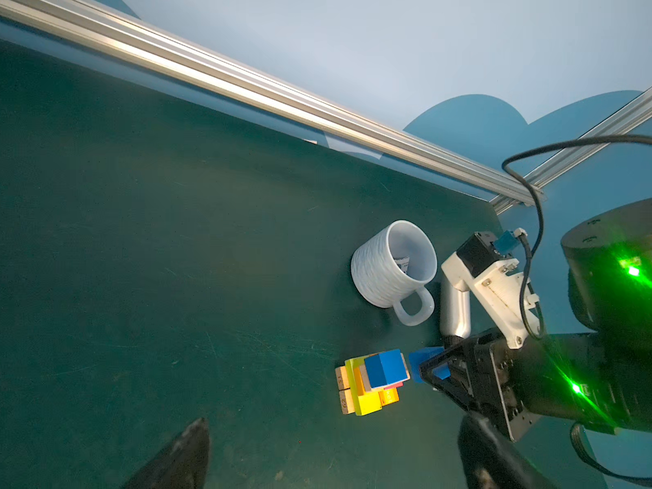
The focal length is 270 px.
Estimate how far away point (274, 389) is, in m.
0.304
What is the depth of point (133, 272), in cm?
28.3
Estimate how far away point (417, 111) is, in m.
0.483
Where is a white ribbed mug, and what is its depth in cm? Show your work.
Pixel: (385, 280)
Endpoints: (368, 301), (434, 251)
Apparent size = √((434 − 368)² + (301 − 251)²) = 83 px
Real size ≈ 11.6 cm
Distance from the camera = focal length × real size ÷ apparent size = 270 × 11.6 ÷ 83 = 37.7 cm
